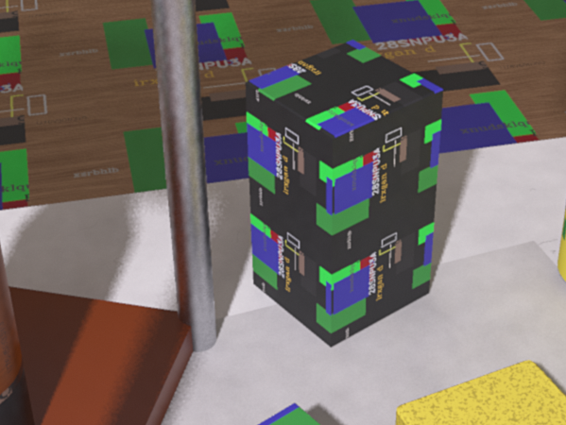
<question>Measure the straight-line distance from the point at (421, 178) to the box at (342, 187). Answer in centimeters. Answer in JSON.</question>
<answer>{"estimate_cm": 5.4}</answer>
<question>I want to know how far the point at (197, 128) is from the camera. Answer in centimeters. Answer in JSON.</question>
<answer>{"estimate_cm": 53.8}</answer>
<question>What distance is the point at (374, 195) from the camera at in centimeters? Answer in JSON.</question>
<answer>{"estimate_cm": 57.6}</answer>
